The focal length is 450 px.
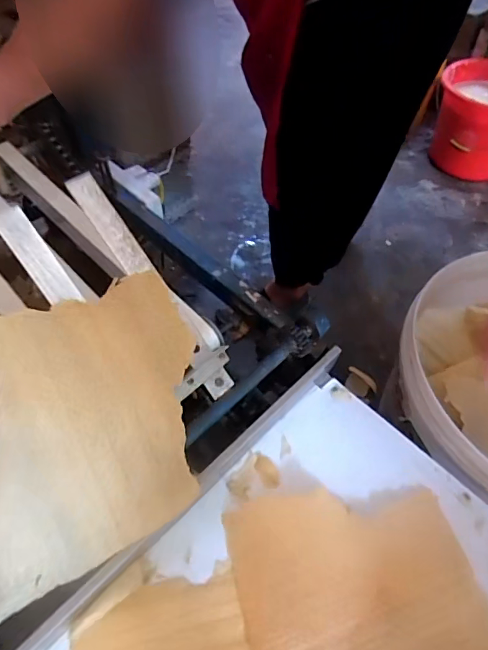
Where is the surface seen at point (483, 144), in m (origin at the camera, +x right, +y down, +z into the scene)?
(0.787, -0.594, 1.401)

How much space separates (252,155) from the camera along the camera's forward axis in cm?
167.4

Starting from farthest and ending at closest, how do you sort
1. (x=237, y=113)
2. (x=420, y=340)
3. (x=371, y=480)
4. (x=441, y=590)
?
(x=237, y=113)
(x=420, y=340)
(x=371, y=480)
(x=441, y=590)

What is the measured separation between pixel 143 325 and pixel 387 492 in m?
0.369

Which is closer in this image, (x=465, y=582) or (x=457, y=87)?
(x=465, y=582)

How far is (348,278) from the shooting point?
3.998 feet

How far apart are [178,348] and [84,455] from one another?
5.60 inches

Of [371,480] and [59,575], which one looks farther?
[371,480]

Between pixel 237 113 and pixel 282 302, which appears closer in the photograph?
pixel 282 302

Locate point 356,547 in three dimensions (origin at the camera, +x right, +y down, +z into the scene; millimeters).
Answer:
(131, 254, 545)

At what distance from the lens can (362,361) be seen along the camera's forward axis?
1108 mm

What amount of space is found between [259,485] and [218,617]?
13.9 centimetres

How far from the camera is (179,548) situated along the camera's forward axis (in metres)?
0.546

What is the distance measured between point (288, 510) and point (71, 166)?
2.224ft

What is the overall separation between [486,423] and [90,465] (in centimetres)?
58.6

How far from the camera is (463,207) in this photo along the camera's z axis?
1.429 metres

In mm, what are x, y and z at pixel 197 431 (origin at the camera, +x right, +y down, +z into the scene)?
(-51, 116, 514)

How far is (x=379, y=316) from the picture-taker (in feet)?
3.764

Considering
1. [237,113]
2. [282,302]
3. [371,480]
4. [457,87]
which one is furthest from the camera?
[237,113]

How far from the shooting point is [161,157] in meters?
0.978

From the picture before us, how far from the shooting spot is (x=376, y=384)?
1.061 metres

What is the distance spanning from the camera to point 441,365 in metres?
0.724

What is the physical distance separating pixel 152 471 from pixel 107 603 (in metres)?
0.149
